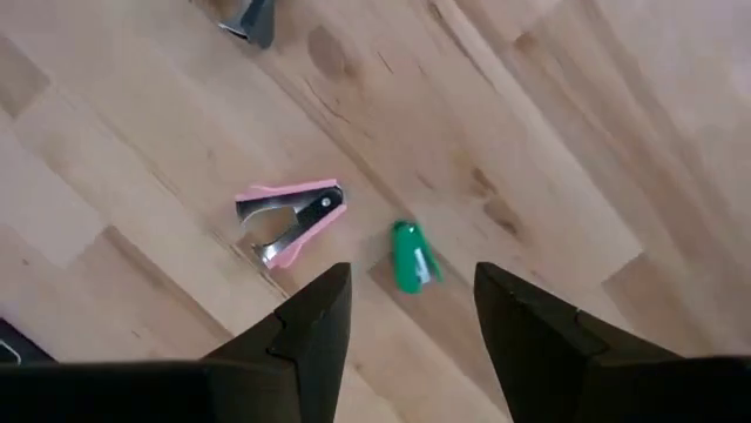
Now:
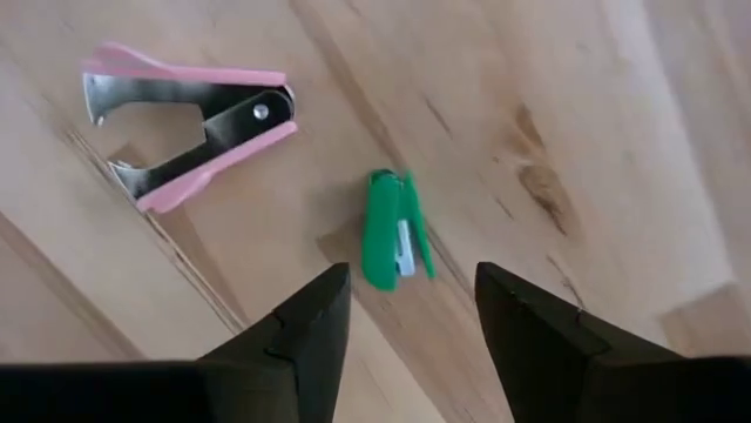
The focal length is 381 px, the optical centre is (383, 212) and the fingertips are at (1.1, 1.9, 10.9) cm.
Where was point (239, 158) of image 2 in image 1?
[319, 229]
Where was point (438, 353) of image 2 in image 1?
[456, 331]
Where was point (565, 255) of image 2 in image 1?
[526, 254]
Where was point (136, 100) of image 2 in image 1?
[259, 209]
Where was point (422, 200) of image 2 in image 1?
[427, 234]
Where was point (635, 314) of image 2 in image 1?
[586, 284]
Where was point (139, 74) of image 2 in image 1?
[260, 196]
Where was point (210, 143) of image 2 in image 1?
[301, 224]
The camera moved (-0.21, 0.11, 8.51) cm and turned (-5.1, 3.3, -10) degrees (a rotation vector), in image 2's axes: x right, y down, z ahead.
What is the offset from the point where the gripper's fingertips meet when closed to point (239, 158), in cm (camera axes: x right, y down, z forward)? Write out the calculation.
Match in image 1: (319, 229)
Lens distortion: small
Corrected for the turn = (319, 229) rotated by (5.1, -3.3, 10) degrees = (297, 182)
Shift in x = 297 - 239 = 58 px
Pixels from centre = 297 - 383 = -86 px
Depth = (focal length * move right - pixels from centre * move ahead) / shift = (381 * (-0.21) - (-86) * 8.51) / 58 = (-80.01 - (-731.86)) / 58 = 651.85 / 58 = 11.2 cm
Right of the camera = (x - centre x) * depth / focal length = (239 - 383) * 11.2 / 381 = -4.2 cm
Down from the camera = (y - centre y) * depth / focal length = (158 - 212) * 11.2 / 381 = -1.6 cm
From the fingertips = (right, down, depth) - fingertips = (-4.2, -1.6, 11.2) - (1.1, 1.9, 10.9) = (-5.3, -3.5, 0.3) cm
Between the fingers? no
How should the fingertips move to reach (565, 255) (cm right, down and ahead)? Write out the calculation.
Match in image 1: (526, 254)
Lens distortion: small
Corrected for the turn = (526, 254) rotated by (5.1, -3.3, 10) degrees = (494, 241)
Shift in x = 494 - 565 = -71 px
Pixels from centre = 494 - 383 = 111 px
Depth = (focal length * move right - pixels from centre * move ahead) / shift = (381 * (-0.21) - 111 * 8.51) / (-71) = (-80.01 - 944.61) / (-71) = -1024.62 / (-71) = 14.4 cm
Right of the camera = (x - centre x) * depth / focal length = (565 - 383) * 14.4 / 381 = 6.9 cm
Down from the camera = (y - centre y) * depth / focal length = (255 - 212) * 14.4 / 381 = 1.6 cm
From the fingertips = (right, down, depth) - fingertips = (6.9, 1.6, 14.4) - (1.1, 1.9, 10.9) = (5.8, -0.3, 3.5) cm
Between the fingers? no
